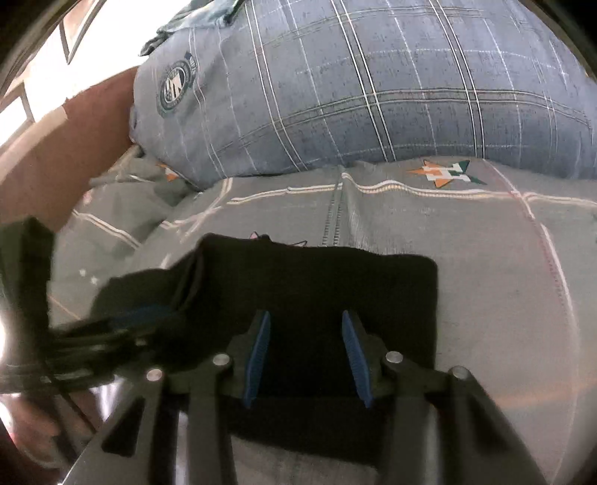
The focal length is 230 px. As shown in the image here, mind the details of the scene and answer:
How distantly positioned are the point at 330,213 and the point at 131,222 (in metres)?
0.411

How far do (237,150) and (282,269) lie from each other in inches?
13.25

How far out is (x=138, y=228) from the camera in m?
0.383

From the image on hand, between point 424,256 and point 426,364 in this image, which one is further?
point 424,256

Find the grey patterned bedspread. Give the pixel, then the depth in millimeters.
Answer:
[485, 261], 133 millimeters

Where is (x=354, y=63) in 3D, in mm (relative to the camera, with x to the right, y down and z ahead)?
(76, -286, 243)

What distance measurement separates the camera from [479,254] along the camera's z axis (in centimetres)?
13.9

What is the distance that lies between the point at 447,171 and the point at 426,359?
25.1cm

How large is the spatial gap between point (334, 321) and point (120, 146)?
0.831 metres

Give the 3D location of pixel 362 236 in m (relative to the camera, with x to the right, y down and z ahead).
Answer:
(0.049, -0.017, 0.188)

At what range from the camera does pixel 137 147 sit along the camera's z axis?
489 millimetres

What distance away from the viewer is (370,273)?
0.131 meters

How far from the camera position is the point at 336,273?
0.135 metres

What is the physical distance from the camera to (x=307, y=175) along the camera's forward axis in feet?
1.098

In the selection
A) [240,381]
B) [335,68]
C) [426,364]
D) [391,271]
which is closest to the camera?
[240,381]

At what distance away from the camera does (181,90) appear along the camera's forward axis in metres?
0.355

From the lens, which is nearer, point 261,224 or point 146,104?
point 261,224

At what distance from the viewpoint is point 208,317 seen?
14.0 cm
